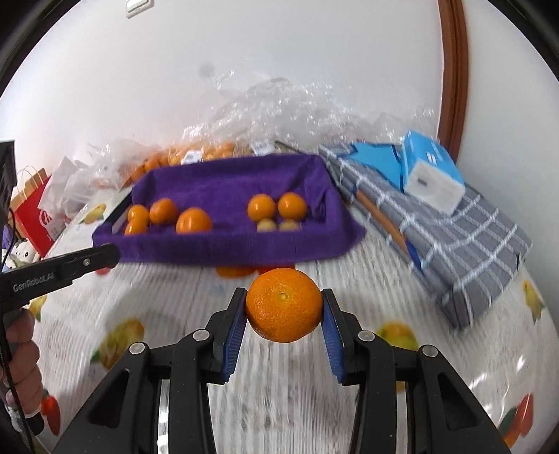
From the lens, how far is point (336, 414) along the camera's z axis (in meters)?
0.104

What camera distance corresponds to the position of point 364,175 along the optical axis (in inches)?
10.20

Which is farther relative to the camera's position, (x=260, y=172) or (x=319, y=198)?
(x=260, y=172)

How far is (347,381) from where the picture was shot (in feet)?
0.197

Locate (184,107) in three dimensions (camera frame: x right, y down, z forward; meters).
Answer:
(-0.240, -0.305, 0.453)

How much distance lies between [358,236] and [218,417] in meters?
0.227

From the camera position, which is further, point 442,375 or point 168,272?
point 168,272

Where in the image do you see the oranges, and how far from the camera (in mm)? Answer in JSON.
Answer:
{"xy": [163, 211], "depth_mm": 268}

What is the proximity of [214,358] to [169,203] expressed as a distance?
0.854 feet

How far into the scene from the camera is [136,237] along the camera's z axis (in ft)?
0.706

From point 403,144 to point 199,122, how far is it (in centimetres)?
46.2

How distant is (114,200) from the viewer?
1.239 feet

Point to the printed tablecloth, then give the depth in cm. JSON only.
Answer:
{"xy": [145, 281], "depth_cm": 21.1}

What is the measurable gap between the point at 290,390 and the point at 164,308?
141 millimetres

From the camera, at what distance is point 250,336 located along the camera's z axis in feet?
0.530

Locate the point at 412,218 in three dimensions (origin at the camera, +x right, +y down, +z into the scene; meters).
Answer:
(0.135, -0.011, 0.193)

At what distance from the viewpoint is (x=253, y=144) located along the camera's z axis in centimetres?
41.1

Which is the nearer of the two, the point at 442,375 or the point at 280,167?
the point at 442,375

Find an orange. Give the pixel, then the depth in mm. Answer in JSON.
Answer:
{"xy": [284, 304], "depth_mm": 97}

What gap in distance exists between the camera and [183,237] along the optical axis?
0.210 m
